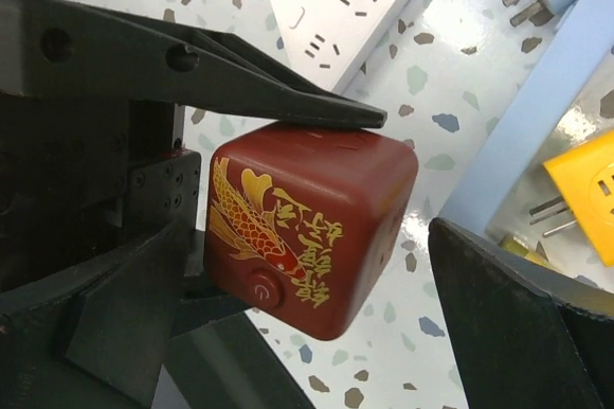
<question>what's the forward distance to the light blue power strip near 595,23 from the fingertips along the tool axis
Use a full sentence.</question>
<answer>The approach depth from the fingertips to the light blue power strip is about 115 mm.</answer>
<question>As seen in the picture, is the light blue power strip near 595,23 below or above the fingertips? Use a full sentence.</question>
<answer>The light blue power strip near 595,23 appears above the fingertips in the picture.</answer>
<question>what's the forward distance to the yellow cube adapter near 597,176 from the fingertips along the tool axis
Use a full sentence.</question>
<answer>The approach depth from the fingertips to the yellow cube adapter near 597,176 is about 47 mm.</answer>
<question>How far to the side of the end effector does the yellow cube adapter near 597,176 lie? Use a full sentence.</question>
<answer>The sideways correction needed to align the end effector with the yellow cube adapter near 597,176 is 141 mm to the right.</answer>
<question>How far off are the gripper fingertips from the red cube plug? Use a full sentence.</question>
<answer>From the end effector fingertips to the red cube plug it is 33 mm.</answer>
